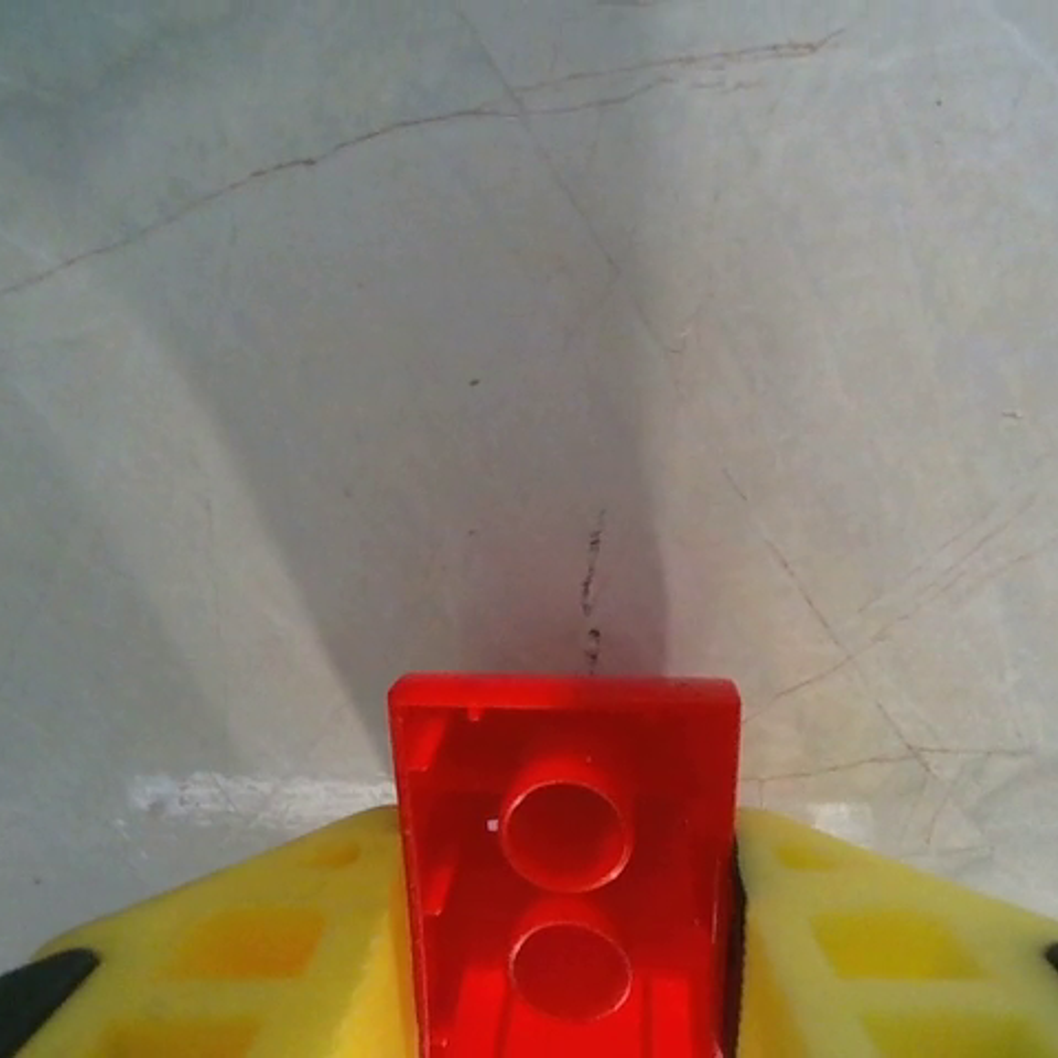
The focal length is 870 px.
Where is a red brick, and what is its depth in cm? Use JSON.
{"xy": [565, 860], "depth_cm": 8.0}
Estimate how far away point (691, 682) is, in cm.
8.1
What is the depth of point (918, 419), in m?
0.09
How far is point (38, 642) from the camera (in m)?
0.11
